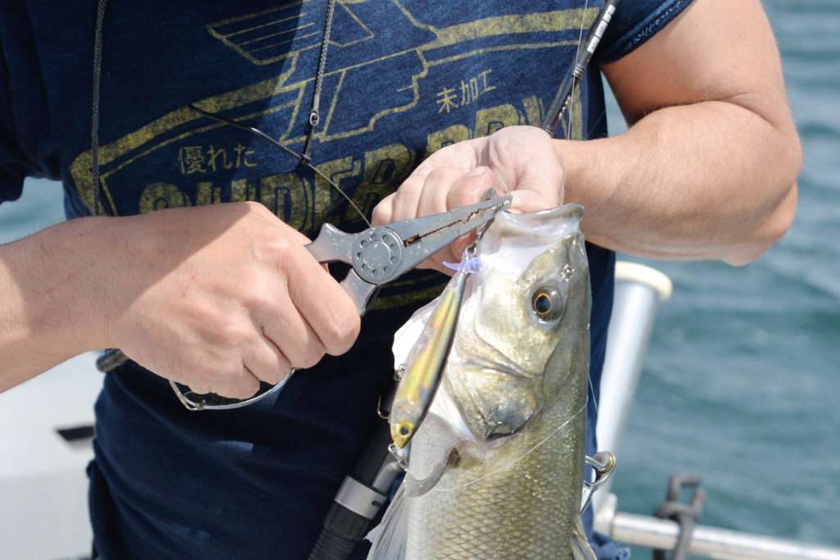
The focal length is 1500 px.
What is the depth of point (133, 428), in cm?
83.8
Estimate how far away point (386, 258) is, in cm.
67.9
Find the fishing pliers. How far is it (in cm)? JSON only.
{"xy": [372, 266], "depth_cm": 68.2}
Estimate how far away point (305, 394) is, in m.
0.794
